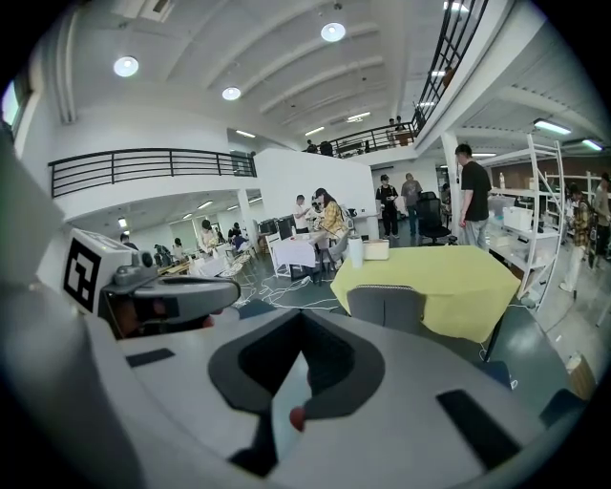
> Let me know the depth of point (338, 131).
281.1 in.
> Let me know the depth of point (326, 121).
262.9 in.
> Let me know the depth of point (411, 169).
189.3 in.
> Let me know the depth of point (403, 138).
160.5 in.
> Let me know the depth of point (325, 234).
96.4 in.
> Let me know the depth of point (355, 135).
179.5 in.
